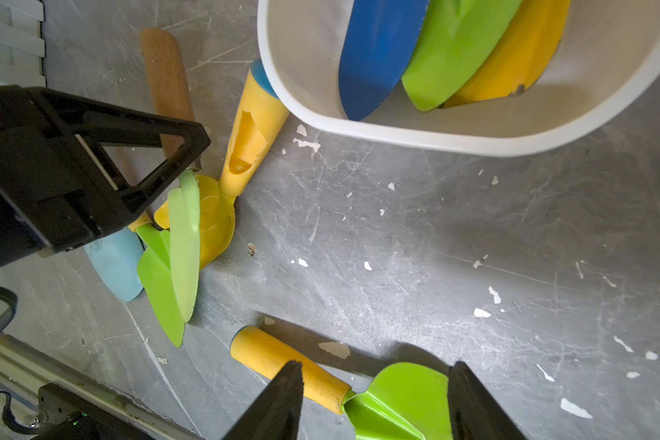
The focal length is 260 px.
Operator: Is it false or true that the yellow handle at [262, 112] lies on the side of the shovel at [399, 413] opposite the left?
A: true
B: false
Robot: B
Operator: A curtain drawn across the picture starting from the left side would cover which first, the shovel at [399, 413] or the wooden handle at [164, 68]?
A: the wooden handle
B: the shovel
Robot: A
